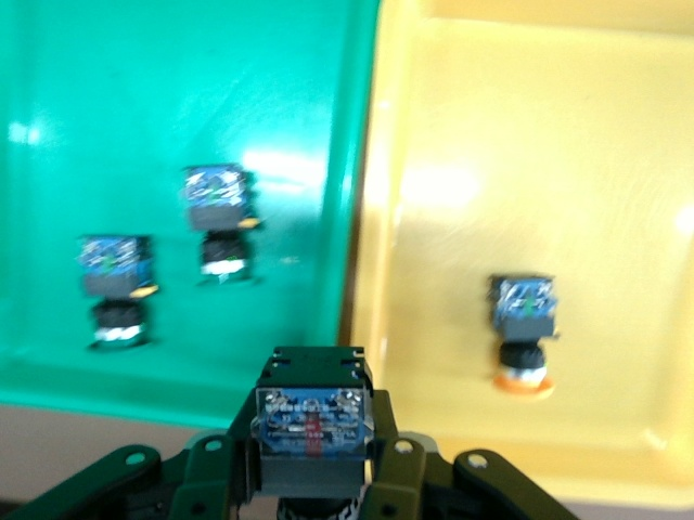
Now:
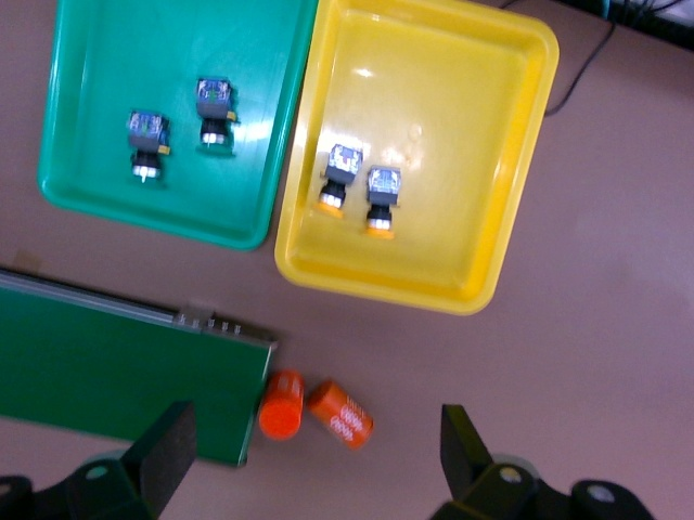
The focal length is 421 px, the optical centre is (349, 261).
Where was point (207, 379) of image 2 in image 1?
out of view
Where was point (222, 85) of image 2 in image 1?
[228, 173]
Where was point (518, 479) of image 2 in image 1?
on the gripper
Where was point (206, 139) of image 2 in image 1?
[210, 269]
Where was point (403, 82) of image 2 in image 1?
[535, 124]
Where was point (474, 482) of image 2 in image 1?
on the gripper
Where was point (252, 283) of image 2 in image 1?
hidden
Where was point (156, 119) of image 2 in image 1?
[126, 244]
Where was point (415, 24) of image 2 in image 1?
[548, 23]
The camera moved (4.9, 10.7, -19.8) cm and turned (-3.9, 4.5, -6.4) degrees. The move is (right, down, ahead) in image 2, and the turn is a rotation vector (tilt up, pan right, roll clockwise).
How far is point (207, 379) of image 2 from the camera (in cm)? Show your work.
Match in image 1: out of view, so can't triangulate
Depth by eye ≈ 45.9 cm
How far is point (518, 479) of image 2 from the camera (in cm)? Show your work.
Match in image 1: it moves with the camera, so can't triangulate
Depth by eye ≈ 10.2 cm
